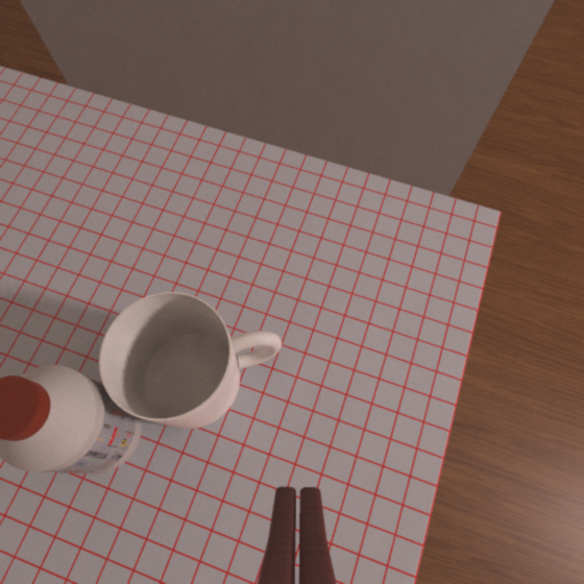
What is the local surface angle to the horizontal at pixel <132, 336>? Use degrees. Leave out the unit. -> 88
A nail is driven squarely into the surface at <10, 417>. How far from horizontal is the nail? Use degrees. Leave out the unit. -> 90
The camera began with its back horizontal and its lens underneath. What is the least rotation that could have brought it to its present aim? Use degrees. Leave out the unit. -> 21
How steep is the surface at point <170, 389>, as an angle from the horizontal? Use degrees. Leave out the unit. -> 0
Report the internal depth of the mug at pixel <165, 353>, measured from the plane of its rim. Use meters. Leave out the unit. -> 0.077
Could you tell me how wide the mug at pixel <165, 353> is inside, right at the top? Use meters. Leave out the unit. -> 0.075
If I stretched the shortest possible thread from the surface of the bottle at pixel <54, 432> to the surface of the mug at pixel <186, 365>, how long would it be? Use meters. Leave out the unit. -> 0.005
